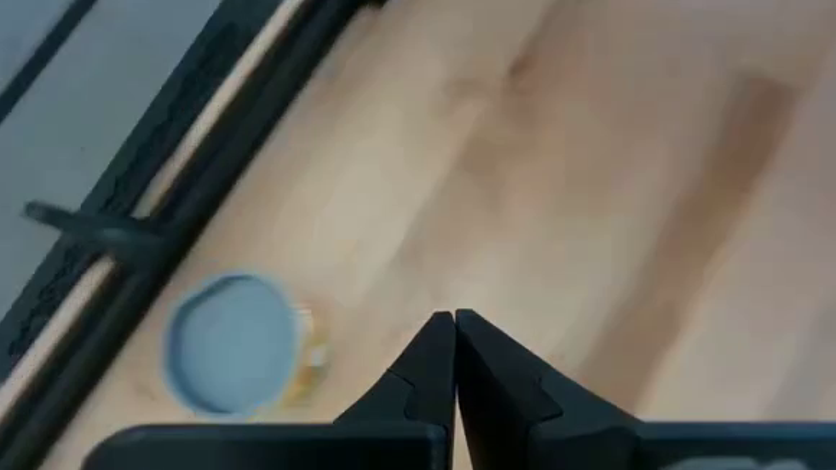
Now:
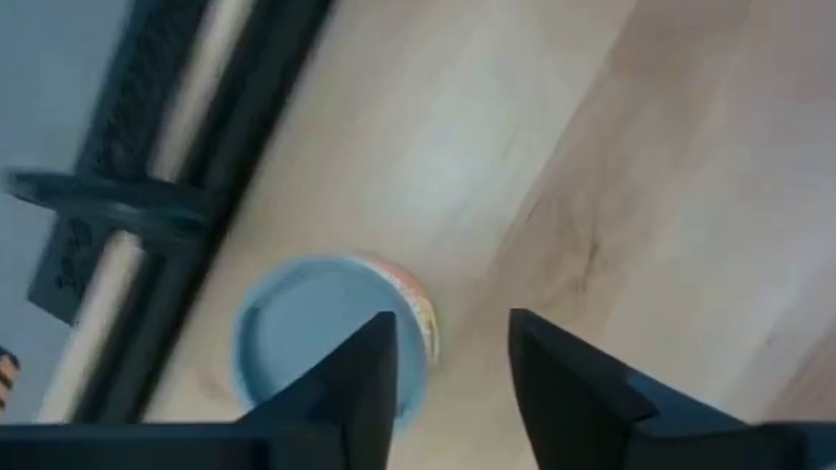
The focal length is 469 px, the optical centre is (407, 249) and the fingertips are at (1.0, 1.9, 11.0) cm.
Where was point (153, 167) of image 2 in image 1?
[136, 212]
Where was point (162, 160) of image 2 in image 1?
[142, 209]
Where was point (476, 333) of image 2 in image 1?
[353, 347]
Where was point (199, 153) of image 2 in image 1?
[171, 205]
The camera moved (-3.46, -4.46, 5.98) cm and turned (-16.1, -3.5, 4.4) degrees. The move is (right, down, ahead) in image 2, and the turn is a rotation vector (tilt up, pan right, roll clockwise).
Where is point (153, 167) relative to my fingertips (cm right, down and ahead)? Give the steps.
In image 1: (136, 212)
Lens distortion: small
Corrected for the turn = (136, 212) rotated by (16.1, 3.5, -4.4) degrees = (152, 98)
Parallax in y = 98 - 167 = -69 px
Pixels from centre = 98 - 249 = -151 px
Depth = (focal length · move down - pixels from centre · move ahead) / parallax = (469 · (-4.46) - (-151) · 5.98) / (-69) = (-2091.74 - (-902.98)) / (-69) = -1188.76 / (-69) = 17.2 cm
Right of the camera = (x - centre x) · depth / focal length = (153 - 407) · 17.2 / 469 = -9.3 cm
Down from the camera = (y - centre y) · depth / focal length = (167 - 249) · 17.2 / 469 = -3.0 cm
From the fingertips = (right, down, depth) - fingertips = (-9.3, -3.0, 17.2) - (1.0, 1.9, 11.0) = (-10.3, -4.9, 6.2) cm
If I closed now, would that point be between the fingertips? no
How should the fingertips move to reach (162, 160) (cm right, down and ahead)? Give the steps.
In image 1: (142, 209)
Lens distortion: small
Corrected for the turn = (142, 209) rotated by (16.1, 3.5, -4.4) degrees = (157, 94)
Parallax in y = 94 - 160 = -66 px
Pixels from centre = 94 - 249 = -155 px
Depth = (focal length · move down - pixels from centre · move ahead) / parallax = (469 · (-4.46) - (-155) · 5.98) / (-66) = (-2091.74 - (-926.9)) / (-66) = -1164.84 / (-66) = 17.6 cm
Right of the camera = (x - centre x) · depth / focal length = (162 - 407) · 17.6 / 469 = -9.2 cm
Down from the camera = (y - centre y) · depth / focal length = (160 - 249) · 17.6 / 469 = -3.3 cm
From the fingertips = (right, down, depth) - fingertips = (-9.2, -3.3, 17.6) - (1.0, 1.9, 11.0) = (-10.2, -5.2, 6.6) cm
If I closed now, would that point be between the fingertips? no
